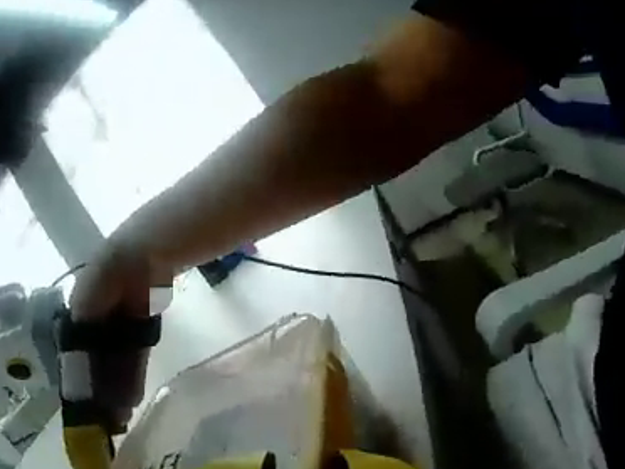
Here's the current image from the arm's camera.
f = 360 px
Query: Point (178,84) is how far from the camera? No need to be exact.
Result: 90 in
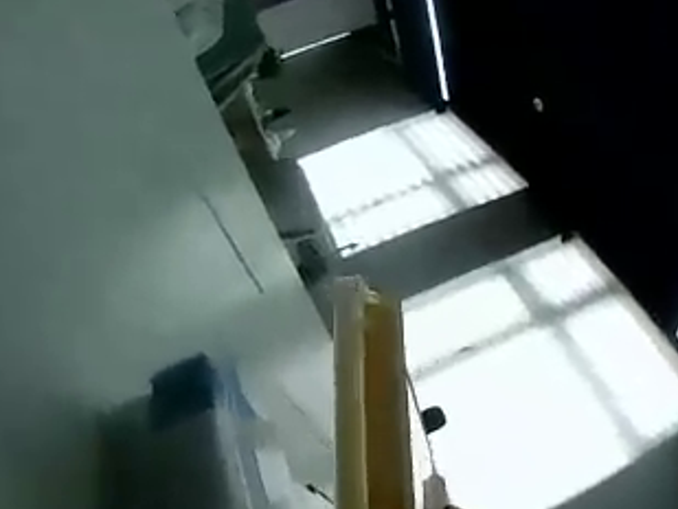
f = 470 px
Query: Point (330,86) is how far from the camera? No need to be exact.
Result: 222 in
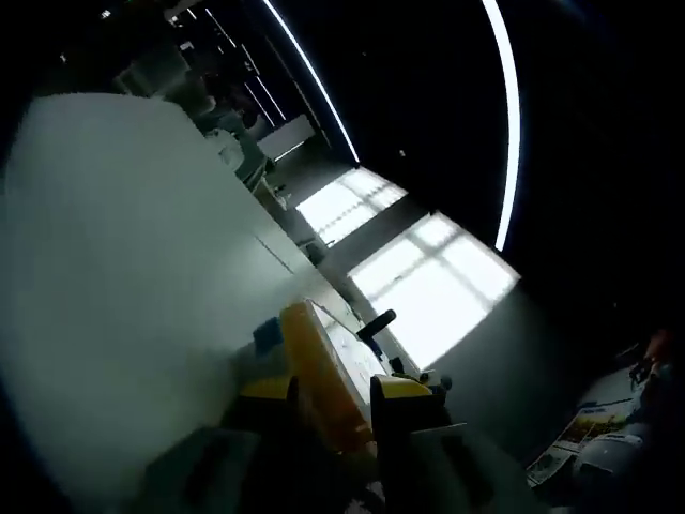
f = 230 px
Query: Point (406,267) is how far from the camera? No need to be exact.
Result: 118 in
